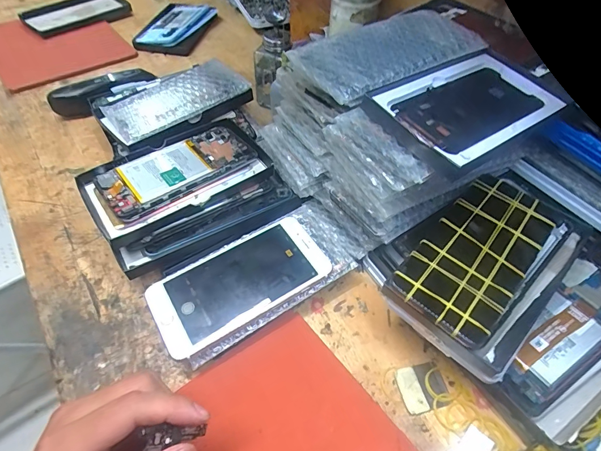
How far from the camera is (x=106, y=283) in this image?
359 mm

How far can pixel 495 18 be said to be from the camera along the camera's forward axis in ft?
1.358

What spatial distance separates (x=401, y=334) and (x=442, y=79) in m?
0.230

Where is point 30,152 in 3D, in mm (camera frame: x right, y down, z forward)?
(-338, -92, 463)

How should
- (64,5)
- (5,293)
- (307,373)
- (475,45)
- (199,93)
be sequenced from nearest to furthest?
1. (307,373)
2. (475,45)
3. (199,93)
4. (64,5)
5. (5,293)

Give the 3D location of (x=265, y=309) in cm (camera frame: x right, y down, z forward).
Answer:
(-3.1, 7.2, 31.8)

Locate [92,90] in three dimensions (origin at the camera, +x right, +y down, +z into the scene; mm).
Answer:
(-279, -180, 495)

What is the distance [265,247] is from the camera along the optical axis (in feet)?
1.140

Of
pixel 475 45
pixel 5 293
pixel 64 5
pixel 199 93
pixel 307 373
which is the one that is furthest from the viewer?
pixel 5 293

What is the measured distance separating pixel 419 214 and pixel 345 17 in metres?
0.348

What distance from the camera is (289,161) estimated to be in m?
0.389

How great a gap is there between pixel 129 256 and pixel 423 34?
0.342 meters

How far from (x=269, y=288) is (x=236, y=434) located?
114 mm

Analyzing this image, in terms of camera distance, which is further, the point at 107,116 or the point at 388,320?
the point at 107,116

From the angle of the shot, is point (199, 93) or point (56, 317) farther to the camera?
point (199, 93)

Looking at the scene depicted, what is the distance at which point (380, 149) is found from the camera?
0.279 meters

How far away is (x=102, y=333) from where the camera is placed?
32.9cm

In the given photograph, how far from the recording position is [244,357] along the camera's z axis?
0.313m

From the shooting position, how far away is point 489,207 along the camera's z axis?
32.5 centimetres

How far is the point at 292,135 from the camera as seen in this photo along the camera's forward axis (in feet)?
1.276

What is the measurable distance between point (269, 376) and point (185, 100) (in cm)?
33.1

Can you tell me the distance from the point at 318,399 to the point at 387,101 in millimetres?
245

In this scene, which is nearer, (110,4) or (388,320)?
(388,320)
